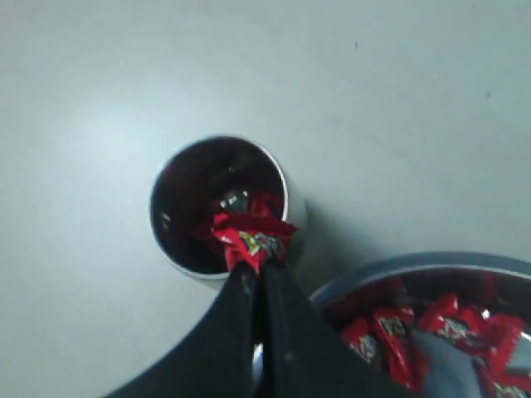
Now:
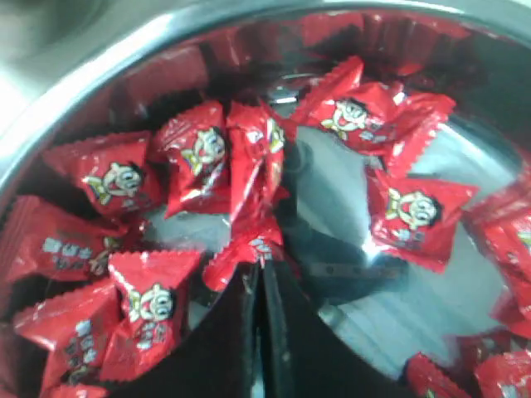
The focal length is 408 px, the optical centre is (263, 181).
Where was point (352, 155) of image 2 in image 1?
[462, 355]
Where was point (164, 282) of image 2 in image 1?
out of view
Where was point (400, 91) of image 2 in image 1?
[487, 312]
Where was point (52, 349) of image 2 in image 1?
out of view
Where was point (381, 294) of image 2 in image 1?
out of view
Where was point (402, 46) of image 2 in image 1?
[482, 287]
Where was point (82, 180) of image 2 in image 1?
hidden
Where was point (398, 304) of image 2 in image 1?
out of view
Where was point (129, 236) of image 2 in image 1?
out of view
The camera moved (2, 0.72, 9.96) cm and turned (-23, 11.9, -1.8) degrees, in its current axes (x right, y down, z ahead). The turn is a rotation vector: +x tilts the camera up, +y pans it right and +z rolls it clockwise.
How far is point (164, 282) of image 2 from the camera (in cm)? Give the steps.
In image 1: out of view, so can't triangulate
Estimated depth ≈ 13.2 cm
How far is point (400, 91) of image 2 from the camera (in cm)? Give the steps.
In image 1: (487, 312)
Lens distortion: small
With the camera's turn undone = (487, 312) rotated by (23, -11.9, 1.8) degrees = (378, 145)
Shift in y = 145 - 91 = 54 px
Pixels from centre = 145 - 181 = -36 px
Depth = (focal length * move down - pixels from centre * move ahead) / shift = (408 * 0.72 - (-36) * 9.96) / 54 = (293.76 - (-358.56)) / 54 = 652.32 / 54 = 12.1 cm
